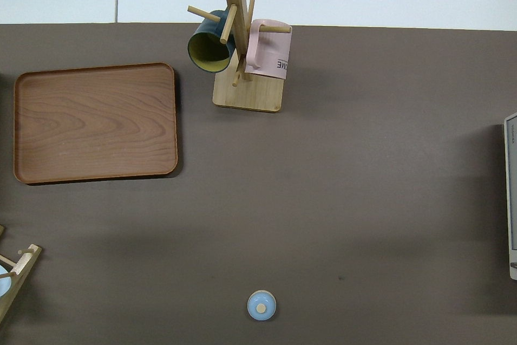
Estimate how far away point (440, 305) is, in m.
0.839
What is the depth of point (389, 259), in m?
0.842
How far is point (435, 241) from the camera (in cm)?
84.5
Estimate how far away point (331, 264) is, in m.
0.841
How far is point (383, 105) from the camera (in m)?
0.874
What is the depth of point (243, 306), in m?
0.830
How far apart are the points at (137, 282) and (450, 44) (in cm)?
92.5
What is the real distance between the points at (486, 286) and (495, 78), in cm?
49.1
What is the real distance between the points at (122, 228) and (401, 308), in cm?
65.9
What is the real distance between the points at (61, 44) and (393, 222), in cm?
89.0
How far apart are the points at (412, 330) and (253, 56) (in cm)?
67.5
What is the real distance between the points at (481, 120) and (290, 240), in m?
0.535
